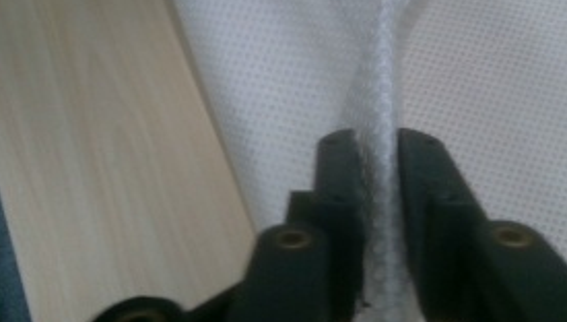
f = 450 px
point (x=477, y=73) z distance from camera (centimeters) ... 22
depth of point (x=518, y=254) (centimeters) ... 6
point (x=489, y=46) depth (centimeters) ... 22
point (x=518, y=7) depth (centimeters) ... 22
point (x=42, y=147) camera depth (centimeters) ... 25
